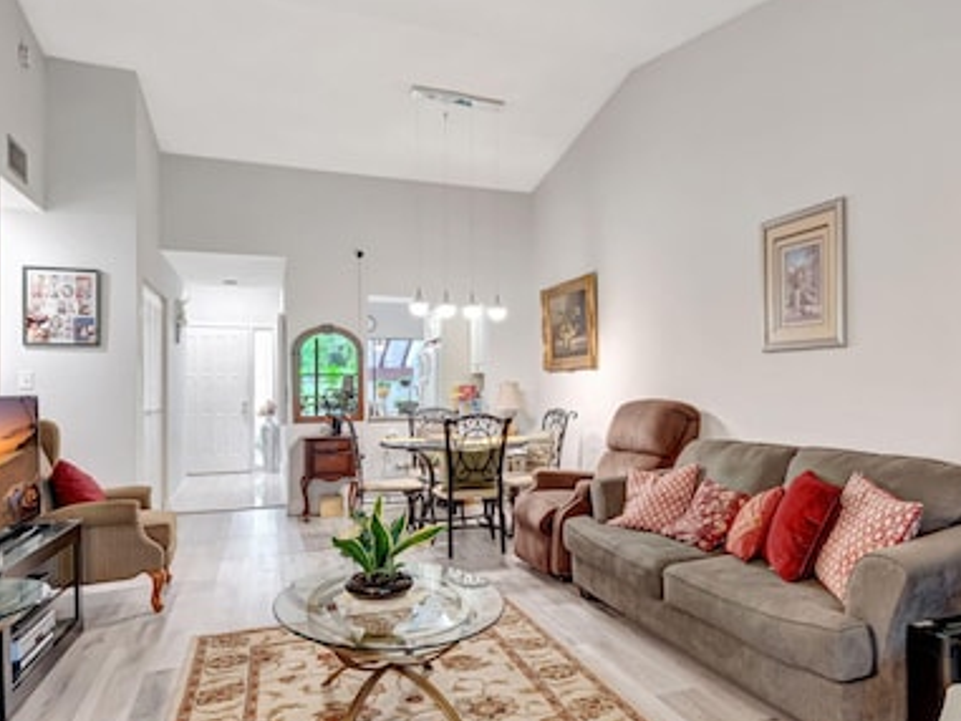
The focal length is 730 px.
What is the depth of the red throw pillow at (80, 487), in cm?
405.9
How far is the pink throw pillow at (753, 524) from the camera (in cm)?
336.1
